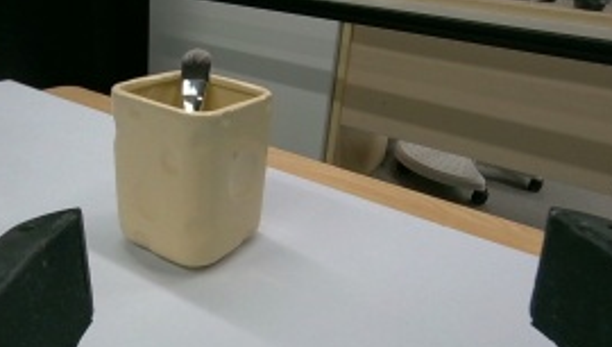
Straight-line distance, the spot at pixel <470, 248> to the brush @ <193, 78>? ~24.1cm
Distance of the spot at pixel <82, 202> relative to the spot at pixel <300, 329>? ~21.3cm
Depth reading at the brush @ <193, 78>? ~33.9cm
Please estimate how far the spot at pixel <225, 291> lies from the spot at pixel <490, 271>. ~18.9cm
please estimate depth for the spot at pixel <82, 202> ~37.9cm
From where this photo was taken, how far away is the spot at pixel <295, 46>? ~155.6cm
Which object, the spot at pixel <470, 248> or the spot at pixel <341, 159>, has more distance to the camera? the spot at pixel <341, 159>
